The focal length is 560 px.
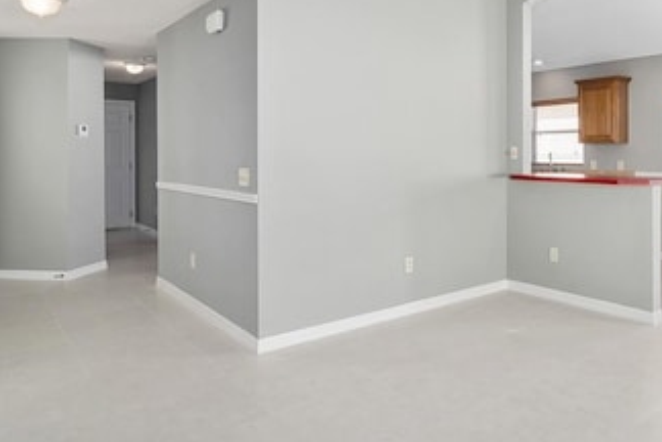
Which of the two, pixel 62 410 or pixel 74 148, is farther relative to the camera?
pixel 74 148

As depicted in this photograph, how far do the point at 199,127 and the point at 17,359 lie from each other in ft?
6.30

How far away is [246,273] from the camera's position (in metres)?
3.93

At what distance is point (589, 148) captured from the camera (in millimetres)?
7482

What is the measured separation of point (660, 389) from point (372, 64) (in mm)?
2754

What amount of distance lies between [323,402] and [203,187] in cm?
220

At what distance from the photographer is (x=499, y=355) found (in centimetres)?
347

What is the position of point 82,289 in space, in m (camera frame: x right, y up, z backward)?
(-2.19, -0.58, -5.66)

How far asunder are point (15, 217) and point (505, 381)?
16.9 ft

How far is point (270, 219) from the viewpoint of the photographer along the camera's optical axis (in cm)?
376

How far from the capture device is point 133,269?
656 centimetres

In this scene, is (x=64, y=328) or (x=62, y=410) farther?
(x=64, y=328)

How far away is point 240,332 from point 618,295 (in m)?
2.76

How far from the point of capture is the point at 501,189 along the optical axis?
4928 mm

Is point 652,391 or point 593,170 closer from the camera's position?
point 652,391

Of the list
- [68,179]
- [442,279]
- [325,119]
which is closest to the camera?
[325,119]

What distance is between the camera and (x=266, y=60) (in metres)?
3.61

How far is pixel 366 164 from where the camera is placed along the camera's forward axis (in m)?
4.10

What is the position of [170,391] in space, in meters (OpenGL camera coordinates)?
(-0.80, -0.87, -3.25)

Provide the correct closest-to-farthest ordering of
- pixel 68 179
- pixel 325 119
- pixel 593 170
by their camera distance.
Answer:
1. pixel 325 119
2. pixel 68 179
3. pixel 593 170

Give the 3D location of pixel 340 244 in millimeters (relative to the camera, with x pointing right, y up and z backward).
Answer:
(91, -152, -4047)

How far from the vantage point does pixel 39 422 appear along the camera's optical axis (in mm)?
2981

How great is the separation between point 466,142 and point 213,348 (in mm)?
2501
